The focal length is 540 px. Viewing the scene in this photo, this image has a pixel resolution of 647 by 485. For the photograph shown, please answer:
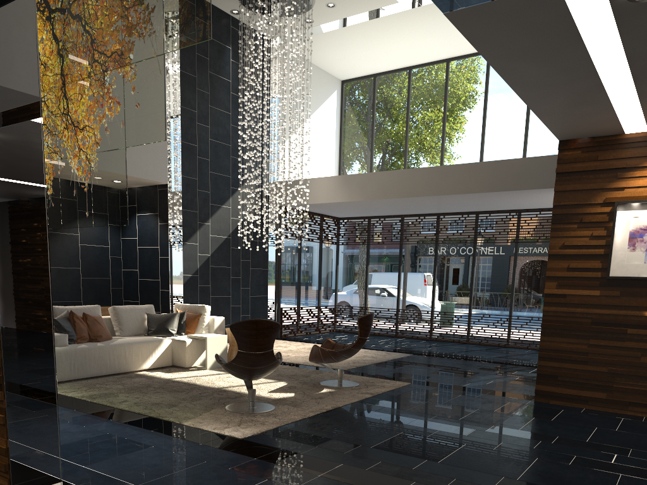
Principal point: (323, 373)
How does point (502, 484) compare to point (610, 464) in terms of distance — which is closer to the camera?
point (502, 484)

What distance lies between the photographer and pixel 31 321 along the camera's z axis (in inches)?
125

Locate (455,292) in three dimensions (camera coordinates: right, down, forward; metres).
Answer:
(2.90, -1.77, 11.96)

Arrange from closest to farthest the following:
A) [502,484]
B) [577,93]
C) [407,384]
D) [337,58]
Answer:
[502,484] < [577,93] < [407,384] < [337,58]

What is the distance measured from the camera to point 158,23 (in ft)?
12.3

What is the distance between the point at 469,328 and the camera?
11802mm

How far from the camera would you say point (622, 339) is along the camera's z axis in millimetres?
5620

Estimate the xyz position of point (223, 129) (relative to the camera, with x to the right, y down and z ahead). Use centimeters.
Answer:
(-182, -446, 998)

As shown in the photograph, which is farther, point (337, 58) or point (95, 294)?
point (337, 58)

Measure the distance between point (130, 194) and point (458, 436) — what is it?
7.72m

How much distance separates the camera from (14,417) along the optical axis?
10.3 ft

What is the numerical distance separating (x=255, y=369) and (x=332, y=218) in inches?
344

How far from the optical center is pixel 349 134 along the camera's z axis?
12.9m

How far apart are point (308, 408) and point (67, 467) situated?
241 centimetres

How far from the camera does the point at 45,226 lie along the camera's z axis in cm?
317

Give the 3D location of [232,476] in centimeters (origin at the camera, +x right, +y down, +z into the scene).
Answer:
(-60, 68, 357)

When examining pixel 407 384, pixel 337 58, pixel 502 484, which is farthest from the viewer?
pixel 337 58

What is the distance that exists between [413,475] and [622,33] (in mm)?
3011

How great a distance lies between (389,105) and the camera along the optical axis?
12.3 m

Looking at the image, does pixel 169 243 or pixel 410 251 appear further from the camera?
pixel 410 251

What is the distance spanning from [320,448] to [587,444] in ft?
7.34

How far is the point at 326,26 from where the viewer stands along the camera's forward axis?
10144 millimetres

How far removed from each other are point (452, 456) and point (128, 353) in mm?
4637
